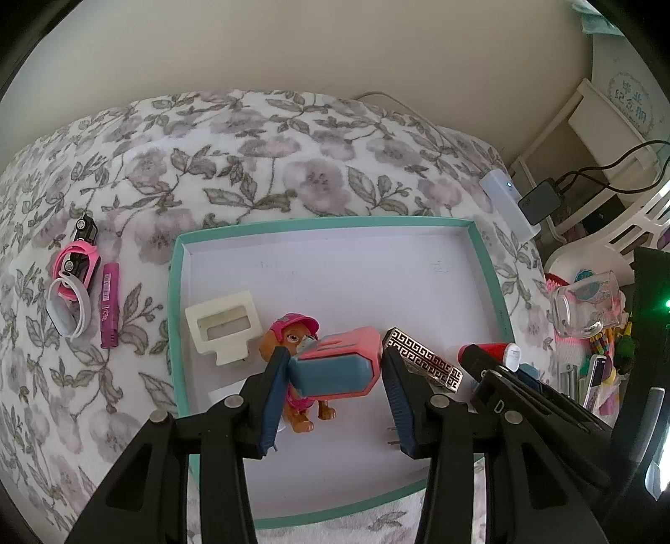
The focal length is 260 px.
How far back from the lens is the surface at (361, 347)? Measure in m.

0.103 m.

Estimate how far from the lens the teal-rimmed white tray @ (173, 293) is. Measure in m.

0.164 m.

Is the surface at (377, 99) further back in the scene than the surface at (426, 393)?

Yes.

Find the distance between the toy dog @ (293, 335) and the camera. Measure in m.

0.161 m.

